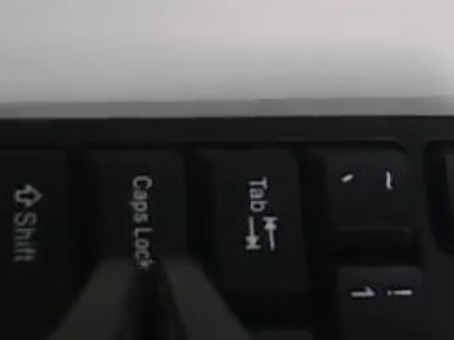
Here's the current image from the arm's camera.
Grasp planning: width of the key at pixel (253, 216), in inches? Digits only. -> 0.6
